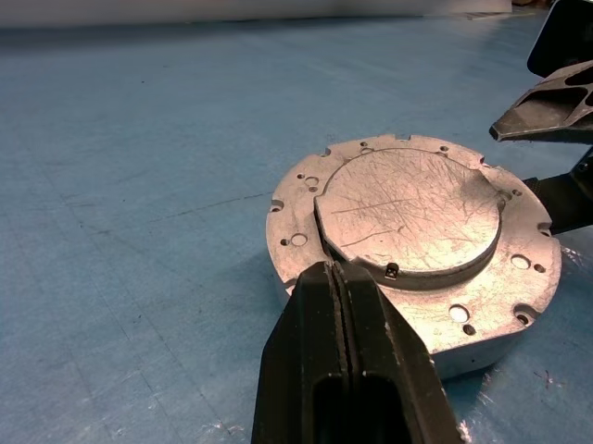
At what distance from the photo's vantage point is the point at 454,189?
4.99 inches

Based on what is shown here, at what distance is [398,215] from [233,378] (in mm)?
73

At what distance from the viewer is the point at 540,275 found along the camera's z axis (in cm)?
10.7

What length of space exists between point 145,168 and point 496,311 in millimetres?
171

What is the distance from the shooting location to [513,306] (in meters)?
0.10

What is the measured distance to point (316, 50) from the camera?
0.42 m

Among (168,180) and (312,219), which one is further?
(168,180)

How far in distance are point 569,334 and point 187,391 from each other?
13.7 centimetres

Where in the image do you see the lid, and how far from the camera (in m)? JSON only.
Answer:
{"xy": [411, 208], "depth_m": 0.120}

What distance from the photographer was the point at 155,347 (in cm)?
11.8

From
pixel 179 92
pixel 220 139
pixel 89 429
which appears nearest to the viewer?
pixel 89 429

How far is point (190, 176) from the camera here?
191 mm

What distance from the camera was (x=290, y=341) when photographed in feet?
0.22

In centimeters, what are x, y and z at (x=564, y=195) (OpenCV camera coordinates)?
(10.7, -1.2, 14.5)

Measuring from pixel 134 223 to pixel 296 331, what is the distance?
0.12m

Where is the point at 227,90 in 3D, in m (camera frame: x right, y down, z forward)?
(-0.056, -0.110, 0.299)

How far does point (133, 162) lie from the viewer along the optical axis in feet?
0.64

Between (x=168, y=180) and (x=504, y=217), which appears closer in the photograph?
(x=504, y=217)
